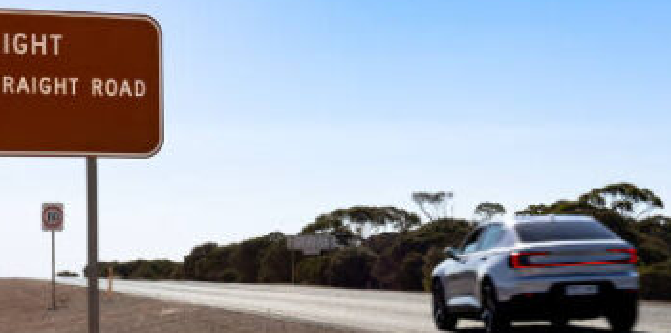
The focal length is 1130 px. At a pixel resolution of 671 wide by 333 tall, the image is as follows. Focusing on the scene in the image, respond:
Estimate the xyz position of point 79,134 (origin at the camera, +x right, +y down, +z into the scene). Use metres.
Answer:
(-2.74, -0.34, 12.20)

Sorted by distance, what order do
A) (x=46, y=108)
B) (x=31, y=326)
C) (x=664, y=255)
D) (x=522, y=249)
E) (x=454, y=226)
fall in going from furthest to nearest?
(x=454, y=226) > (x=664, y=255) > (x=31, y=326) > (x=522, y=249) > (x=46, y=108)

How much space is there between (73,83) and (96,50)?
43 centimetres

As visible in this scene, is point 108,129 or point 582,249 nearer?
point 108,129

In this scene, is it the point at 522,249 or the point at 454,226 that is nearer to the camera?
the point at 522,249

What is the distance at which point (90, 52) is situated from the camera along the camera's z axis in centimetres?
1225

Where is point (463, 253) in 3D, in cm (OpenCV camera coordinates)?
(195, 133, 1711)

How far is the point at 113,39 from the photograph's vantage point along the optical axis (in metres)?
12.3

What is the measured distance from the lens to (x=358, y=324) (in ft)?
68.7

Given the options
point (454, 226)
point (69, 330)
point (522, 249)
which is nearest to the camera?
point (522, 249)

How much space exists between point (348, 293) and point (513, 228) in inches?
1069

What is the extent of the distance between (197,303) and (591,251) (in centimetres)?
2030

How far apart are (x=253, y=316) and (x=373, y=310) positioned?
4.75 m

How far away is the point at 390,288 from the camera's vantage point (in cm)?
6081

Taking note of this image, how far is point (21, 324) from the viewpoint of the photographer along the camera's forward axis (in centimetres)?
3200

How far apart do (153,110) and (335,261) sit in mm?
56572

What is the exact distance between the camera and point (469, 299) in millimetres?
16828

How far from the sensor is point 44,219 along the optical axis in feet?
123

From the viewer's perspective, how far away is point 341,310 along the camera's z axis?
90.2ft

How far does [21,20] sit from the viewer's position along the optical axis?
1200cm

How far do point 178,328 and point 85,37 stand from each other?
997cm

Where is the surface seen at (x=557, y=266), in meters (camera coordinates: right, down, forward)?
(3.00, 1.36, 15.14)

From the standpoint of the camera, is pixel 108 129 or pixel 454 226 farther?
pixel 454 226
